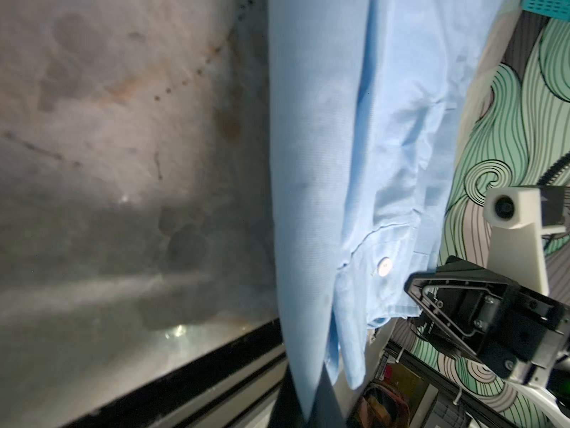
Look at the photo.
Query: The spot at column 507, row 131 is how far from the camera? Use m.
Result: The z-distance from the camera to the spot at column 507, row 131 is 0.581 m.
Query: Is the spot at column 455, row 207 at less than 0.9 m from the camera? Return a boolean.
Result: True
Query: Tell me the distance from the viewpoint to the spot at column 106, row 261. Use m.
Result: The estimated depth of the spot at column 106, row 261 from the camera is 0.071 m.
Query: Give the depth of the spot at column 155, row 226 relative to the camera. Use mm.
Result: From the lens, the spot at column 155, row 226 is about 78 mm away.
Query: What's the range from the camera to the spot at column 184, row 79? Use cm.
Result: The distance from the camera to the spot at column 184, row 79 is 6.9 cm.
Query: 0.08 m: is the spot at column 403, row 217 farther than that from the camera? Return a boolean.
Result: True
